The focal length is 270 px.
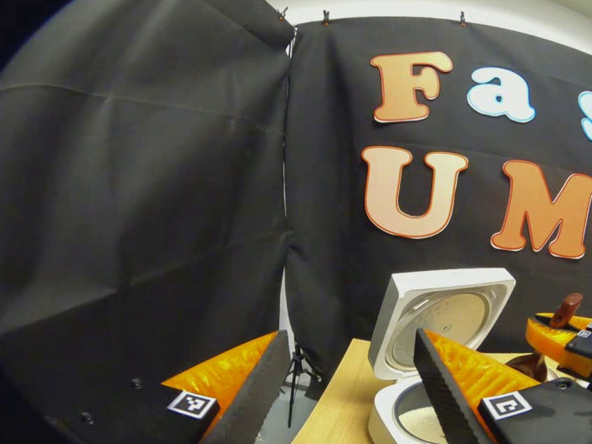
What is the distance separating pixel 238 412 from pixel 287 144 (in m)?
0.903

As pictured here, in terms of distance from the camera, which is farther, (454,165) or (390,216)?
(390,216)

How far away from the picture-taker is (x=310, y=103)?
0.858 m

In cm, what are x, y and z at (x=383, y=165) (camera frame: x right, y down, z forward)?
(26.1, -19.9, 76.5)

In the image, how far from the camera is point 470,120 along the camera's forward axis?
624mm

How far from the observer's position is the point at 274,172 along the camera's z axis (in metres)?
0.875

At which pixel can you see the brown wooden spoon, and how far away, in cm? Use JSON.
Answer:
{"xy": [566, 308], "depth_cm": 13.1}

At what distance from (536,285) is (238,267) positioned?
0.921 meters

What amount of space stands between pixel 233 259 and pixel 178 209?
24.9 centimetres

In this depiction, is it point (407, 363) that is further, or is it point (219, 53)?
point (219, 53)

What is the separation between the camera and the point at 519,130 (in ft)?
1.809

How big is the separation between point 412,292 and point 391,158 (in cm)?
60.8

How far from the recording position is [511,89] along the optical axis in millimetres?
543

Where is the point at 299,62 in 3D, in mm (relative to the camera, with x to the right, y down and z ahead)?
(-22, -693, 862)

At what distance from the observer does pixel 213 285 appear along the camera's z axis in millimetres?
668

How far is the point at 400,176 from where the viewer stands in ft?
2.437

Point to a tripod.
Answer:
(297,382)

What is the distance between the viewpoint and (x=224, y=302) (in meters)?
0.706

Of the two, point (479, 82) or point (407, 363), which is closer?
point (407, 363)
